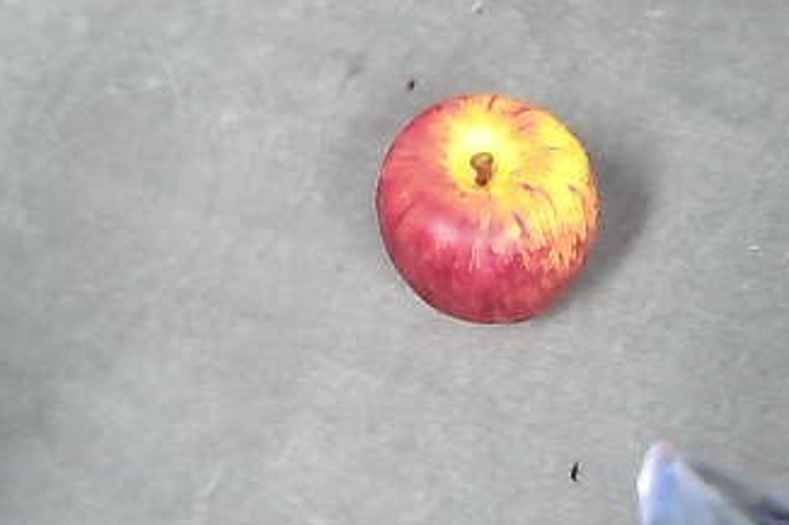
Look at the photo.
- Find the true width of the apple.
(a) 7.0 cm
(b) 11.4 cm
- (a) 7.0 cm
